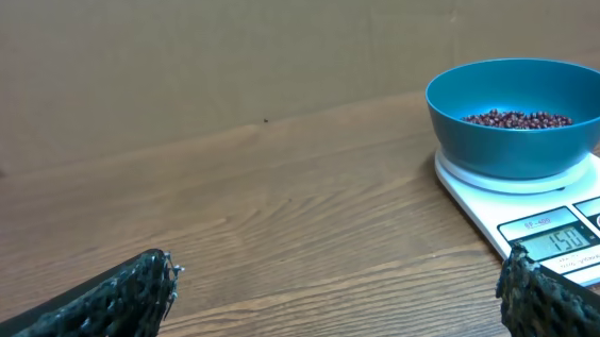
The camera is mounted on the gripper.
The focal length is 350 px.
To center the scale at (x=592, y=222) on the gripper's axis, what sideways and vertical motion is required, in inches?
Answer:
right: 8.2 in / down: 4.2 in
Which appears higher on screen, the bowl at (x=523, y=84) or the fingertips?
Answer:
the bowl at (x=523, y=84)
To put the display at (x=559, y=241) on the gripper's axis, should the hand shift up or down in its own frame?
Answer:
down
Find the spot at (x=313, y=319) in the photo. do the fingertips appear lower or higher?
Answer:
higher
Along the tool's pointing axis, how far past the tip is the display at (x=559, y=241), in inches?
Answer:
approximately 5.6 in
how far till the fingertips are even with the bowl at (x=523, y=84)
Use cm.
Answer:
approximately 31.3 cm
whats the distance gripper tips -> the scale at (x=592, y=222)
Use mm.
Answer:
approximately 280 mm
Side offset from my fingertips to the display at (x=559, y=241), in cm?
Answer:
right: 17.5 cm
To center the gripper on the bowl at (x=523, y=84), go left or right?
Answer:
right
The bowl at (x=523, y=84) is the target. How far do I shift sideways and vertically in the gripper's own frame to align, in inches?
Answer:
right: 8.3 in / down: 1.4 in
